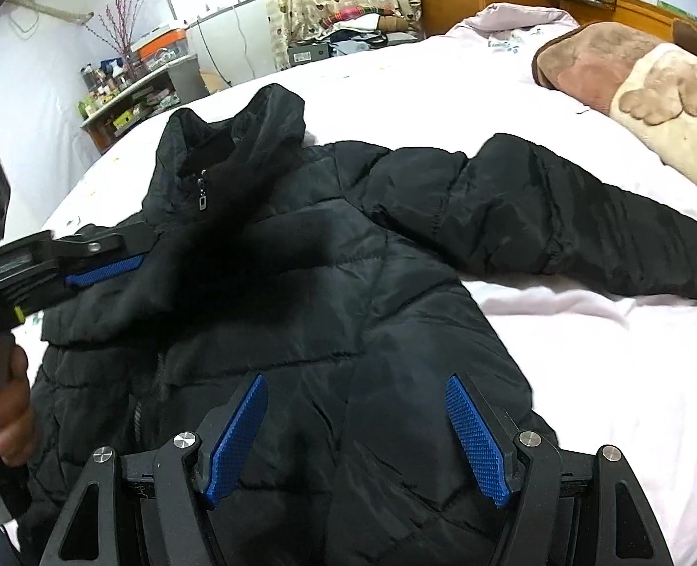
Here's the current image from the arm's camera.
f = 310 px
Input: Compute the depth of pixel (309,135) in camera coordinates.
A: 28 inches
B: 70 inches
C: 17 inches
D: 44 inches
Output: C
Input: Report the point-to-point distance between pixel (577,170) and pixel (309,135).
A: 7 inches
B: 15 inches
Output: B
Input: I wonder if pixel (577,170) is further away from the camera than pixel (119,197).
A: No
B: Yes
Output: A
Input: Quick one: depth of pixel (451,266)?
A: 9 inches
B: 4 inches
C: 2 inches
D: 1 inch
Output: A
